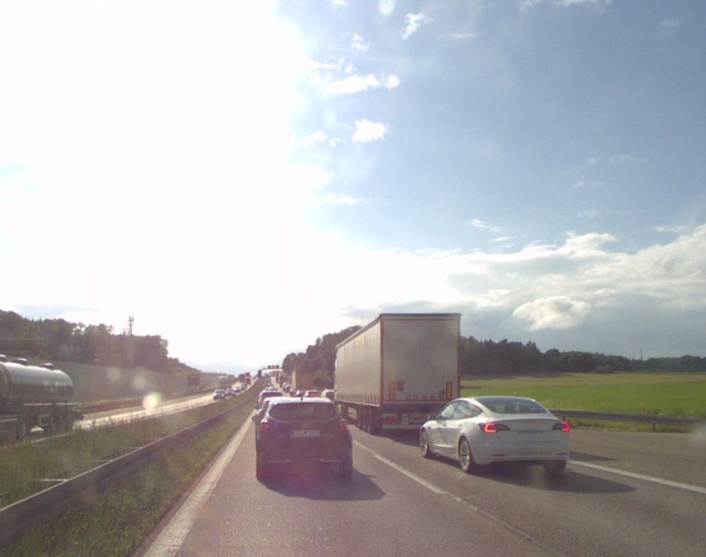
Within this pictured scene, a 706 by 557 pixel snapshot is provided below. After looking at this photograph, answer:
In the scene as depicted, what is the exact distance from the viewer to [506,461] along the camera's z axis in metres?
11.6

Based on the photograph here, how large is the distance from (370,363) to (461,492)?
1373cm

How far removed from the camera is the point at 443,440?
13.9 metres

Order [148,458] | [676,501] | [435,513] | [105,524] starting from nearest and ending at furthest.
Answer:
1. [105,524]
2. [435,513]
3. [676,501]
4. [148,458]

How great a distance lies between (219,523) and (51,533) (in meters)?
2.92

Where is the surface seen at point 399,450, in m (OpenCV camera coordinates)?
(1.15, 4.39, 16.64)

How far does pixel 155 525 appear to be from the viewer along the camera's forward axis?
6982mm

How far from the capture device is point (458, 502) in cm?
866

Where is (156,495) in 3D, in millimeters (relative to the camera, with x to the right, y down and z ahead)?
(-2652, 2851, 8146)

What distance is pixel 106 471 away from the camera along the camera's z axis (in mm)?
7166

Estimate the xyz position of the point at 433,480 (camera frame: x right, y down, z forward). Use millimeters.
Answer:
(1351, 3421, 11058)

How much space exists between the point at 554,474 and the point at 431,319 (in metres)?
9.85

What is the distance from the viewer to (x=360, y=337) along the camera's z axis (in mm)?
26185

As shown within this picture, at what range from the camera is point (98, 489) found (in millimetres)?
6745

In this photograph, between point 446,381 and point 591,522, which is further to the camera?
point 446,381

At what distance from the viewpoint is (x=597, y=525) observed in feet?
24.2

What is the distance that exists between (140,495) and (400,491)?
4.10m

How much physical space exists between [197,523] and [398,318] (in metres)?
14.8

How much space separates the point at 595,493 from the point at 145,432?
7.67m

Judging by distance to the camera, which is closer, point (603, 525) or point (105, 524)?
point (105, 524)

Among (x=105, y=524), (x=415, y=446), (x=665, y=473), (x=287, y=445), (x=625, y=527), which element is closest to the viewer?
(x=105, y=524)

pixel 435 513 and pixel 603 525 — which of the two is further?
pixel 435 513

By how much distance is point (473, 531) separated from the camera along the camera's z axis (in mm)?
6918
